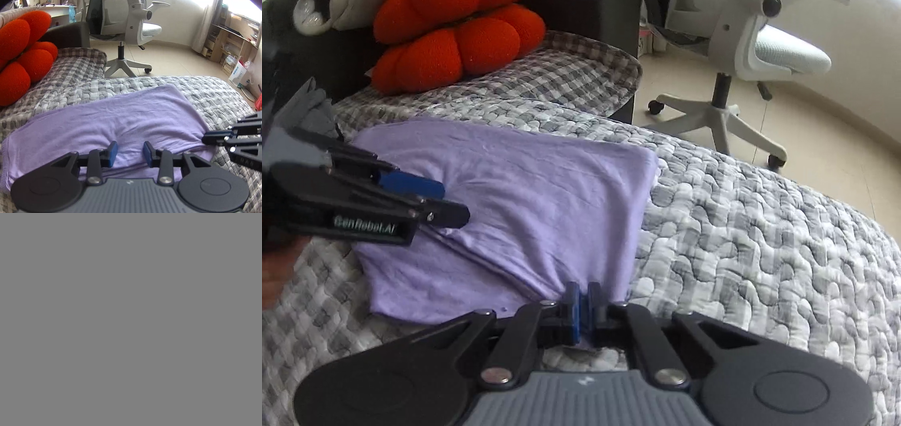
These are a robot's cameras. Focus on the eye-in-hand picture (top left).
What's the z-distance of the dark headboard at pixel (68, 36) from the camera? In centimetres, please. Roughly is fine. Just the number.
39
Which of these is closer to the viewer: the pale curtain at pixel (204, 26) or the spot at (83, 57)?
spot at (83, 57)
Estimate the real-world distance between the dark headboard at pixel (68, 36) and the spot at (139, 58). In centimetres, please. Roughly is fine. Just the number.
110
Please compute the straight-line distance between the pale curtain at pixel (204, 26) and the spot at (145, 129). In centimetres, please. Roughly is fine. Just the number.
232
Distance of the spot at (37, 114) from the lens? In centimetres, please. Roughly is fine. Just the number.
19
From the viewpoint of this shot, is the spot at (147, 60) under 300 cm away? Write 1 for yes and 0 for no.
1
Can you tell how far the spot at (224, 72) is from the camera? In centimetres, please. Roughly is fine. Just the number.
145
